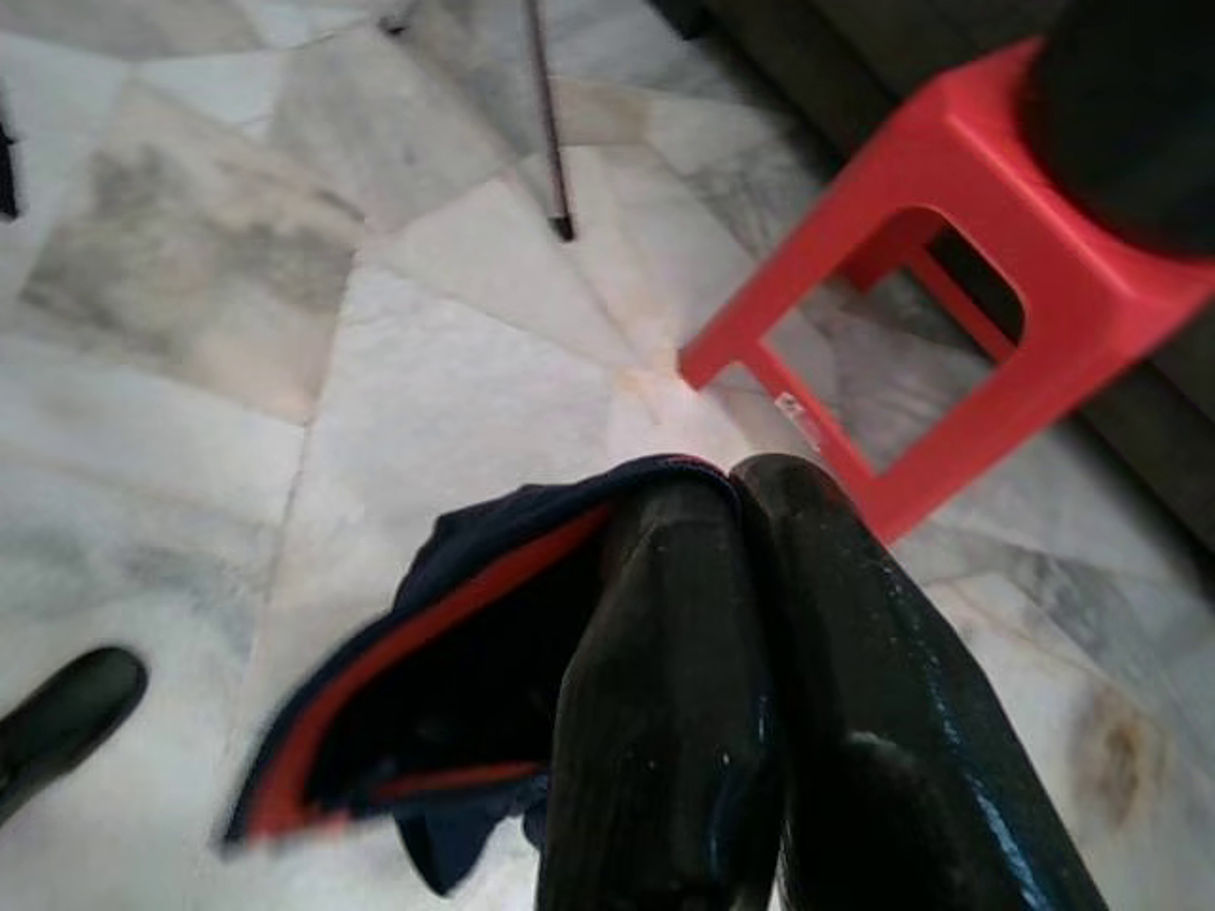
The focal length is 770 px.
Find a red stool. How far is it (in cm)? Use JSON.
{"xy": [946, 162], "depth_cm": 61.1}
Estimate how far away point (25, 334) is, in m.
0.777
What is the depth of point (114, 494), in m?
0.727
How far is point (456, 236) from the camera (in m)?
0.959
